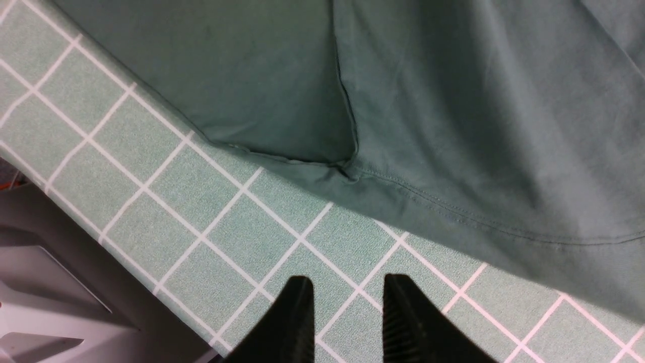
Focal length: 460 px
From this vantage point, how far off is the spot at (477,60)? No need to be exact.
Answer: 28 cm
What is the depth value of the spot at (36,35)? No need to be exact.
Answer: 29 cm
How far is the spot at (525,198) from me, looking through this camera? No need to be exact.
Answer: 27 cm
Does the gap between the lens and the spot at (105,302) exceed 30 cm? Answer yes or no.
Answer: Yes
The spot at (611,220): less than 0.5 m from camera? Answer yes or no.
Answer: Yes
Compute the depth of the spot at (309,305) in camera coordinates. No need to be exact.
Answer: 10 cm
